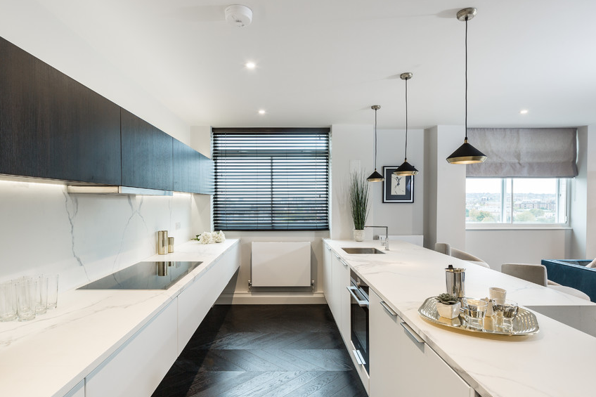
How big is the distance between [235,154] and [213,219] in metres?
0.99

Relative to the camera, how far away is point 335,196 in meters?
4.61

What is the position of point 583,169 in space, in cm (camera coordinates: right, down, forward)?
(406, -40, 487)

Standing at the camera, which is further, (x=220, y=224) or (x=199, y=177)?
(x=220, y=224)

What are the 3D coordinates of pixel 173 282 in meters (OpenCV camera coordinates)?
(-0.79, 0.53, 2.03)

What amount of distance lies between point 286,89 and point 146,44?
1297mm

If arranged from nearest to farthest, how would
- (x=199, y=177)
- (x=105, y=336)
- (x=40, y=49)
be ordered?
(x=105, y=336), (x=40, y=49), (x=199, y=177)

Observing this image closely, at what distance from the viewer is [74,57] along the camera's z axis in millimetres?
2031

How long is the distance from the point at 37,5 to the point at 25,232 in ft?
3.89

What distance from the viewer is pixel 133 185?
2.06 meters

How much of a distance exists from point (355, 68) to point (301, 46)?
593 mm

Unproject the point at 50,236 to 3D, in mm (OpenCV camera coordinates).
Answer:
(-1372, 212, 1780)

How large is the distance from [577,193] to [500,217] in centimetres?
107

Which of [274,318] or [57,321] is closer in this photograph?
[57,321]

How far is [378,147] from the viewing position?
4.94 m

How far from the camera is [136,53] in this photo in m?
2.35

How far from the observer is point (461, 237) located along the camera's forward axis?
15.3ft

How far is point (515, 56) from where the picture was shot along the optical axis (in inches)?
99.2

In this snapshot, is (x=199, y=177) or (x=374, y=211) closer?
(x=199, y=177)

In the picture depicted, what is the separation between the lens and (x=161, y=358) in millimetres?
1687

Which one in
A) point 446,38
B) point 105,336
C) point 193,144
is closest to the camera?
point 105,336

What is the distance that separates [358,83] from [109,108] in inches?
81.4

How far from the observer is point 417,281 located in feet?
6.91
